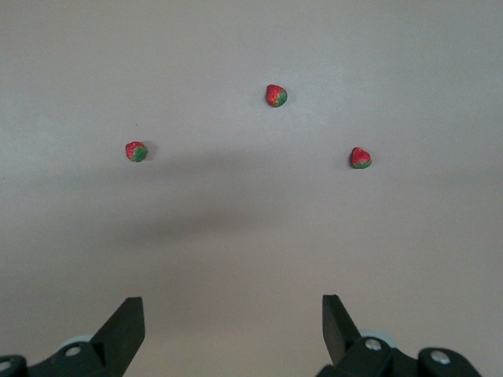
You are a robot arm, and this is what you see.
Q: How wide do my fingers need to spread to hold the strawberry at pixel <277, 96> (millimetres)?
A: Approx. 34 millimetres
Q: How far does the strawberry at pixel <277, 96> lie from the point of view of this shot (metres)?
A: Approx. 0.475 metres
